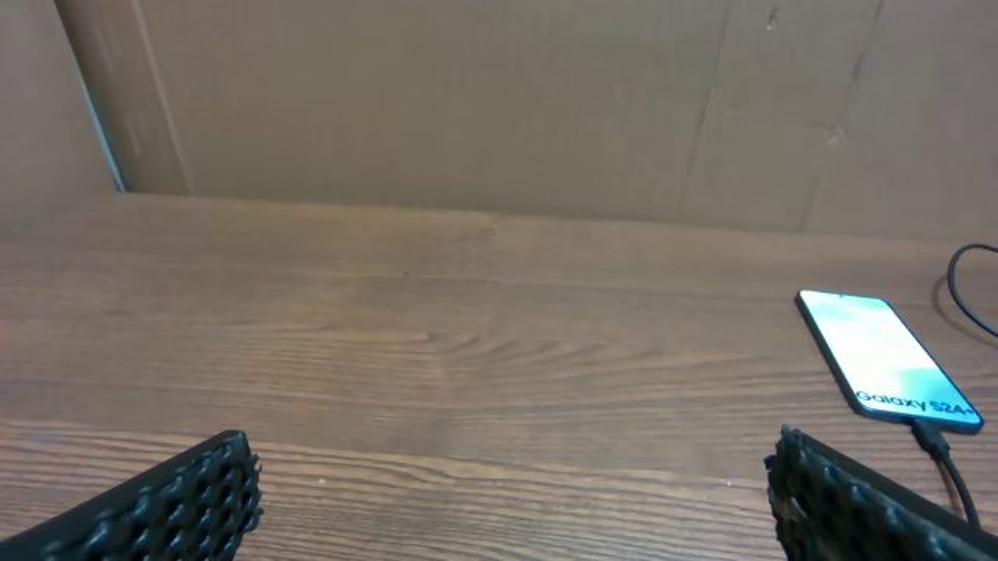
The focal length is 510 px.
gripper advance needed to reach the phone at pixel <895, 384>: 218 mm
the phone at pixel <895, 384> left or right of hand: Right
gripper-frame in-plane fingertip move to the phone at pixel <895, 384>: Right 282 mm, down 150 mm
